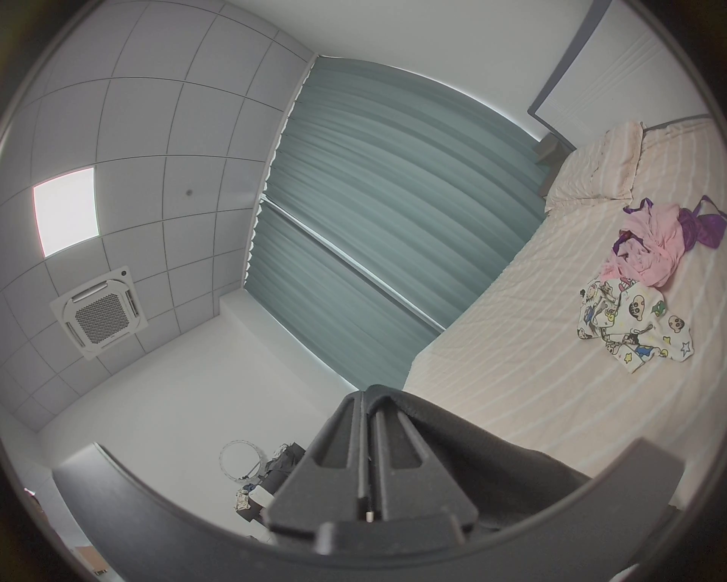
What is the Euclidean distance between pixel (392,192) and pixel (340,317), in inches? 58.2 in.
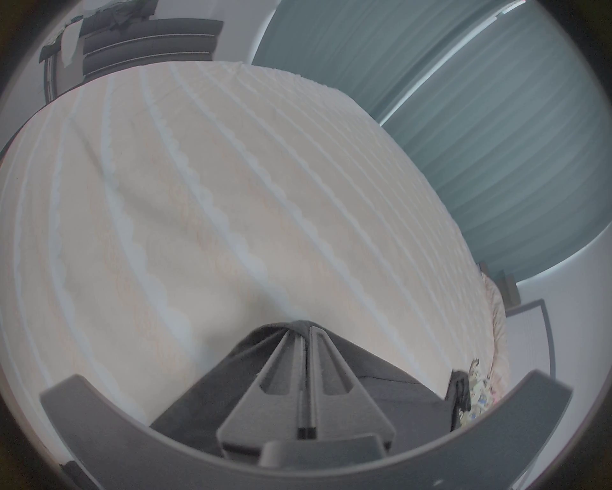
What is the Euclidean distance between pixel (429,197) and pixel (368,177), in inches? 19.1 in.
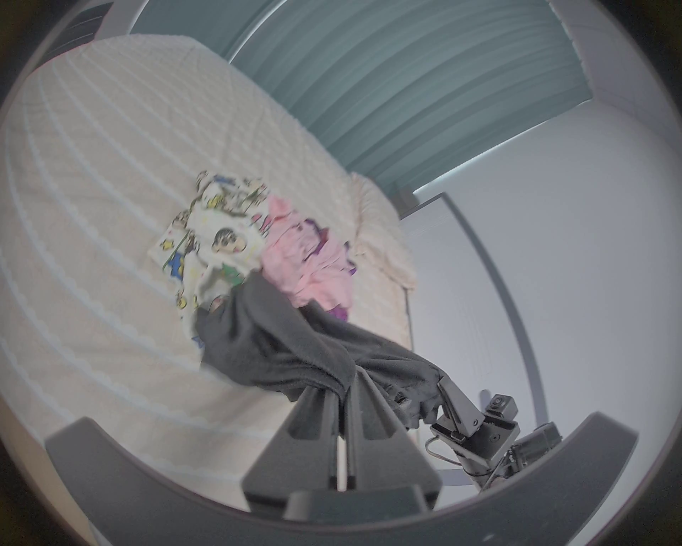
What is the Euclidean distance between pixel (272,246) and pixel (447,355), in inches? 27.3 in.
